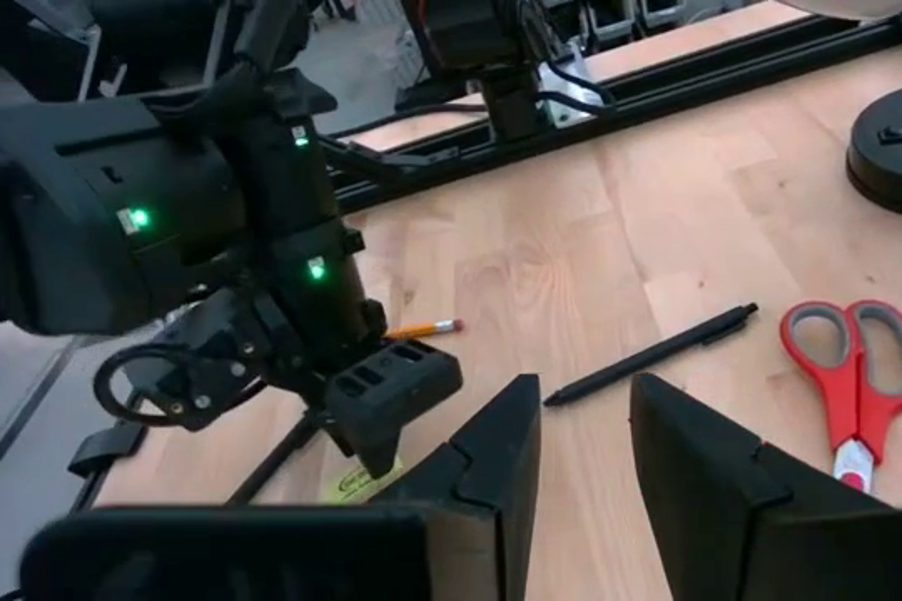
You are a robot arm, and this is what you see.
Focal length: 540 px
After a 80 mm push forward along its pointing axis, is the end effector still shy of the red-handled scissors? Yes
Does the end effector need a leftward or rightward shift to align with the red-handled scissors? It's right for the red-handled scissors.
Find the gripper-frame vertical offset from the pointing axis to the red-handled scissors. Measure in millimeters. Approximately 88 mm down.
